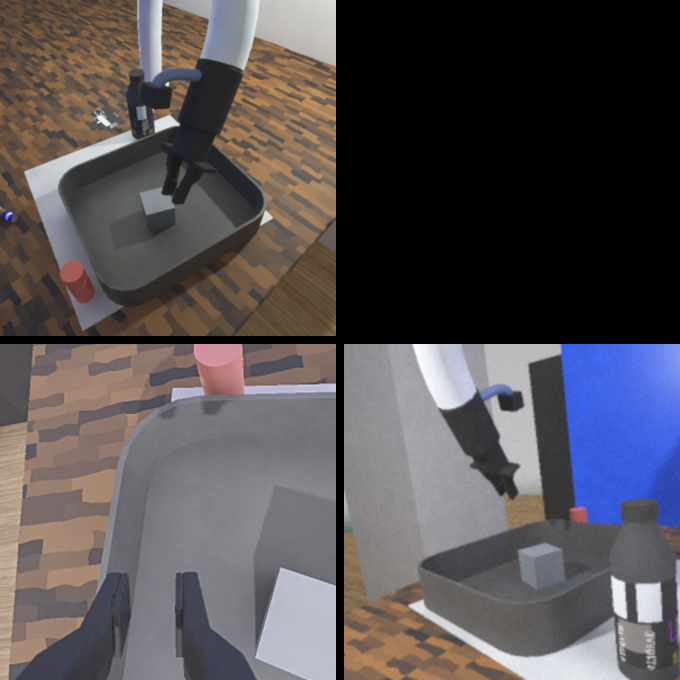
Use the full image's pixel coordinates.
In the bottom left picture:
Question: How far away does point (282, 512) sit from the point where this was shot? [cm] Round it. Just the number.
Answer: 25

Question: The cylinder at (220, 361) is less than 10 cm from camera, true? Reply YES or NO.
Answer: NO

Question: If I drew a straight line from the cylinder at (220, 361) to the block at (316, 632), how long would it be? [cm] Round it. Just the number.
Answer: 16

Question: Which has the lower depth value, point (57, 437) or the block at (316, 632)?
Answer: block at (316, 632)

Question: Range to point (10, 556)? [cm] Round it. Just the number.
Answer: 114

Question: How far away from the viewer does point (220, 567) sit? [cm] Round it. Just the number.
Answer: 25

